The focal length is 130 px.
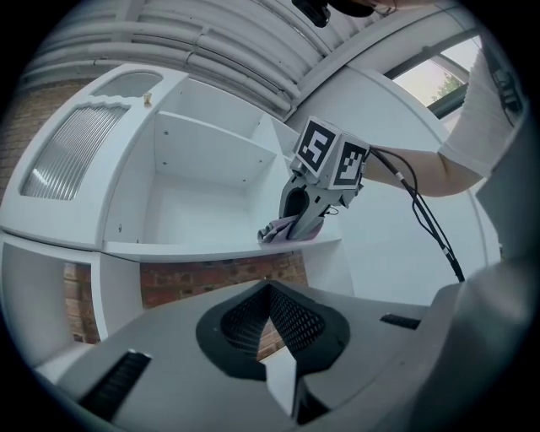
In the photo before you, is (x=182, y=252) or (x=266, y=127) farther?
(x=266, y=127)

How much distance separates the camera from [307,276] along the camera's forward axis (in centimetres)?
64.0

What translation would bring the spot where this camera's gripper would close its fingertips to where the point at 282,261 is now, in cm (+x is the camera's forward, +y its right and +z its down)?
(57.1, 5.8, 20.3)

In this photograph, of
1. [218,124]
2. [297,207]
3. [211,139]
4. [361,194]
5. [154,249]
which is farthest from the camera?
[361,194]

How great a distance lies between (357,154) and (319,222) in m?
0.12

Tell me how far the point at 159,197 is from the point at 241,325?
47.8 cm

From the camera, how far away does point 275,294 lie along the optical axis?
91 mm

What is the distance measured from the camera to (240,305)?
68mm

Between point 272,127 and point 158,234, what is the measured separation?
60.4 centimetres

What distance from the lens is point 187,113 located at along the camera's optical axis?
425 mm

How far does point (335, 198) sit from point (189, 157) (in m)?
0.43

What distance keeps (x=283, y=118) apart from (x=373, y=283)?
1.60 metres

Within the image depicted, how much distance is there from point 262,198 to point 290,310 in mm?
436

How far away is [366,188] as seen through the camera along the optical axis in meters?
0.70

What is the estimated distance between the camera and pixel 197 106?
16.36 inches

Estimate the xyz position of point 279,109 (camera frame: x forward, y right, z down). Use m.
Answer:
(1.048, 0.094, -1.060)

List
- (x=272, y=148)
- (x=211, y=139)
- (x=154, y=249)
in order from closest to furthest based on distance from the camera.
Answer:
(x=154, y=249)
(x=211, y=139)
(x=272, y=148)

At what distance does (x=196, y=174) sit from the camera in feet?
1.41

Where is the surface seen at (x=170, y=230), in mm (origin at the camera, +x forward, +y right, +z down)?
(346, -321, 48)

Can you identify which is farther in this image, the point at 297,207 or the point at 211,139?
the point at 211,139

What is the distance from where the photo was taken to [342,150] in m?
0.12

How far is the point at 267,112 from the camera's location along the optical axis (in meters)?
1.06

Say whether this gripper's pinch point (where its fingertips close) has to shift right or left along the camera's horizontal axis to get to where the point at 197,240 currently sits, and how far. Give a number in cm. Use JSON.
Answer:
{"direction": "left", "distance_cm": 25.3}

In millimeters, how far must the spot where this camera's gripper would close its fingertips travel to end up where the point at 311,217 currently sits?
112

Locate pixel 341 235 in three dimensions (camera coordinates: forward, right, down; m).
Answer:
(0.518, 0.314, 0.088)

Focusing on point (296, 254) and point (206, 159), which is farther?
point (296, 254)

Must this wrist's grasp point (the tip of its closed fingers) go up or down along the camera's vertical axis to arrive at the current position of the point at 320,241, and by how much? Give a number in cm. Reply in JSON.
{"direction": "down", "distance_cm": 3.1}
